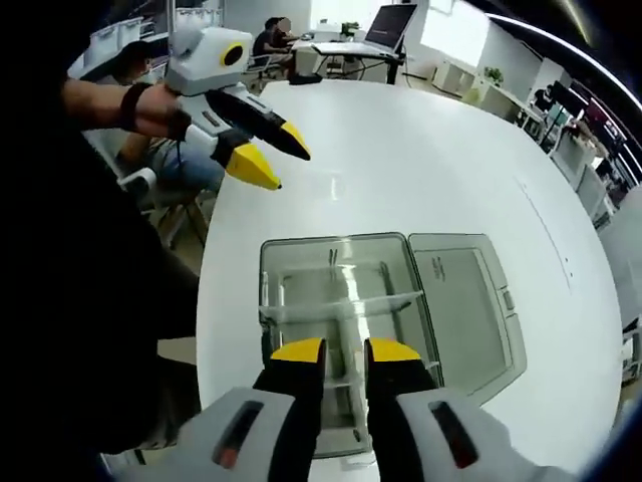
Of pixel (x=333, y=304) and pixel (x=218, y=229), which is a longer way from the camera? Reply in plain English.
The farther one is pixel (x=218, y=229).
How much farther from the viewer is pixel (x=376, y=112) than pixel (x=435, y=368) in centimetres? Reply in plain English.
Roughly 28.0 centimetres.
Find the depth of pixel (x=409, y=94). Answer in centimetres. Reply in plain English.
It's about 52.3 centimetres away.
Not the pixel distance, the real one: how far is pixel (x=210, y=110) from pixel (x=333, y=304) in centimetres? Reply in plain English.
Straight line: 19.2 centimetres.
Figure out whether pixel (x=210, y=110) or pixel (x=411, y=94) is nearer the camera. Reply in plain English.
pixel (x=210, y=110)
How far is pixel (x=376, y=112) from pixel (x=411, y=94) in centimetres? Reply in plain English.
About 27.6 centimetres apart.
